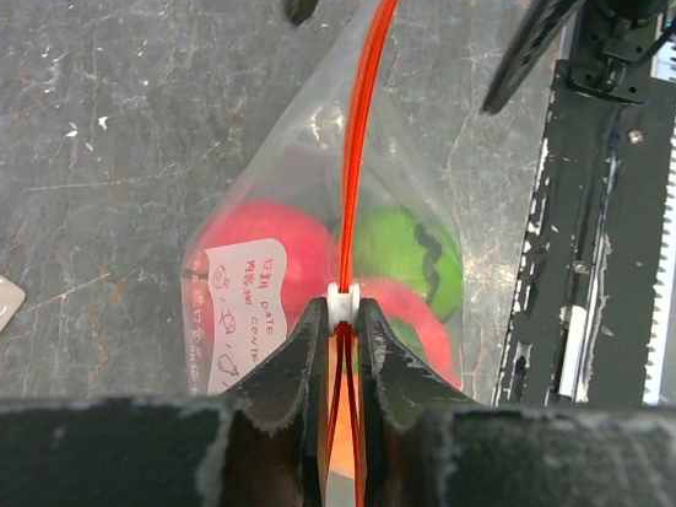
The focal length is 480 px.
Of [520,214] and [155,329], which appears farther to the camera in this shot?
[520,214]

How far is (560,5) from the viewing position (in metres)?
0.106

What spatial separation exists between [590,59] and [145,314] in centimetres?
42.3

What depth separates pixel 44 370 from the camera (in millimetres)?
348

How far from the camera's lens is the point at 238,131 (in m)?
0.384

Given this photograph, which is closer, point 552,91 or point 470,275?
point 470,275

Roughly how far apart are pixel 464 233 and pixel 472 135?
0.277ft

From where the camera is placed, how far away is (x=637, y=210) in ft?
1.273

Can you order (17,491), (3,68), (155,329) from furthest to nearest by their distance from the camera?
1. (3,68)
2. (155,329)
3. (17,491)

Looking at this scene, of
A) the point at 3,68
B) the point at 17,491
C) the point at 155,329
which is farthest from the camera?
the point at 3,68

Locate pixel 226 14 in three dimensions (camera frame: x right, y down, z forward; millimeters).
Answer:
(-94, -202, 400)

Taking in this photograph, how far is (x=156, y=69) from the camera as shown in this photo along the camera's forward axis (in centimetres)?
38.9

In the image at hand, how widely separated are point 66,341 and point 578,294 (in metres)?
0.391

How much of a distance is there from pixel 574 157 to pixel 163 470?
1.412 feet

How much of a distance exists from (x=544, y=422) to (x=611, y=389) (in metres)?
0.398

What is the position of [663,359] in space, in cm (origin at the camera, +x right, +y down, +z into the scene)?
(25.8, 8.4, 37.1)

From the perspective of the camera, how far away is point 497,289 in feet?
1.229

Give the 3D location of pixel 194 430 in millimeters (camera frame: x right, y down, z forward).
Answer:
(-10, 12, 33)

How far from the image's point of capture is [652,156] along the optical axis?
0.395 metres

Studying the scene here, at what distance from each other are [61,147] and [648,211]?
47.6 centimetres

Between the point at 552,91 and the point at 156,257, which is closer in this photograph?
the point at 156,257

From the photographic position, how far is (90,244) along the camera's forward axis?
1.193ft

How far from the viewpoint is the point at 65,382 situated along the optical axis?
13.68 inches
